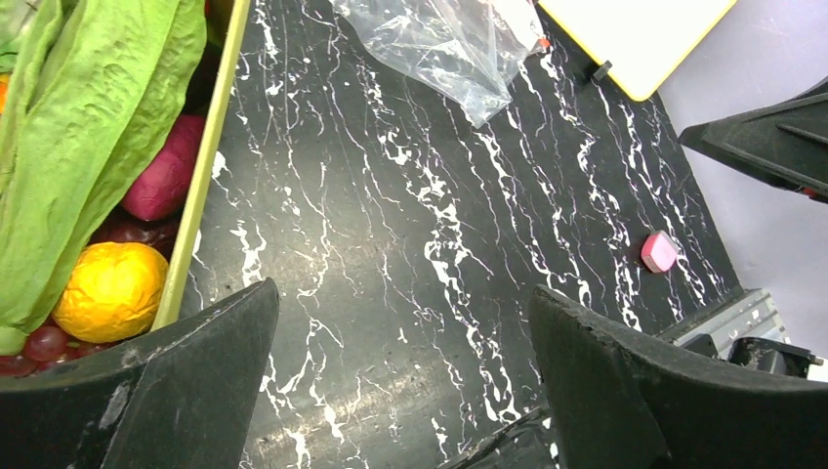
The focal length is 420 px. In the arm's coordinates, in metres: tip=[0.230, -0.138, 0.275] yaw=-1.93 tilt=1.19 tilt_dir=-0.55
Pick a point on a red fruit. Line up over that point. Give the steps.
Red fruit: pixel (44, 347)
Where the gripper would land: (279, 329)
Error right in the picture: about -0.139 m
Error up in the picture: about -0.020 m
Picture right, in the arm's axes = (cos(yaw), sin(yaw)) = (cos(-1.93), sin(-1.93)) = (-0.352, -0.936)
Picture up, in the arm's axes = (-sin(yaw), cos(yaw)) = (0.936, -0.352)
Move = error right * picture right + error up * picture up = -0.139 * (-0.352, -0.936) + (-0.020) * (0.936, -0.352) = (0.030, 0.137) m
New position = tip + move = (0.230, -0.138) + (0.030, 0.137) = (0.260, -0.001) m
Length of the move = sqrt(0.030^2 + 0.137^2) = 0.140 m
Lined up before the move (within 0.02 m)? 0.140 >= 0.02, so no
